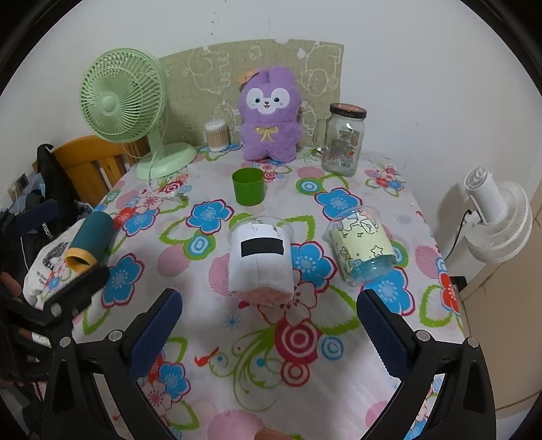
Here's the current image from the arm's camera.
> If the green fan were stacked directly on top of the green cup, which way would the green fan have to shift sideways in the image: right or left?
Right
> A lid slides in horizontally and hides the green cup only after hiding the green fan. From which side of the image does it enter: right or left?
Left
> In a top-to-bottom list of what's in the photo, would the green cup be placed after the green fan?
Yes
